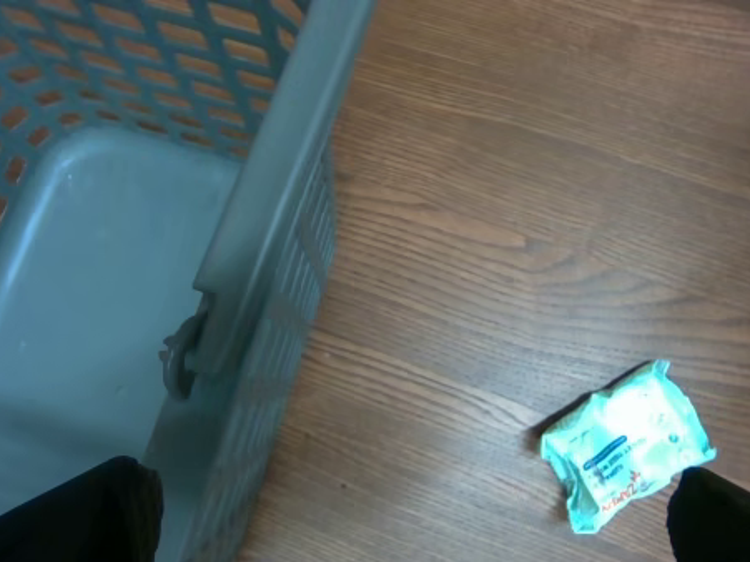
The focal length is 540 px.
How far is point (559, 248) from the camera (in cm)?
41.4
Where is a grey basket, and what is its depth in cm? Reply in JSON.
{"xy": [102, 127], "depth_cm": 39.7}
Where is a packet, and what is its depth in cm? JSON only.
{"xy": [627, 439], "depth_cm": 36.7}
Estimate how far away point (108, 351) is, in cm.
38.0
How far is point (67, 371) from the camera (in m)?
0.377
